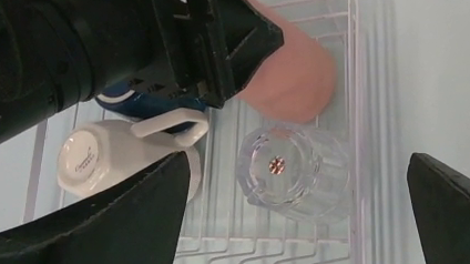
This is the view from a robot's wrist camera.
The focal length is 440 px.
I'm aiming for the white mug seen at [102, 153]: left or right from here?
=> left
Would the hand remain short of the white mug seen at [102, 153] following a 7 in forward move along its axis?
=> no
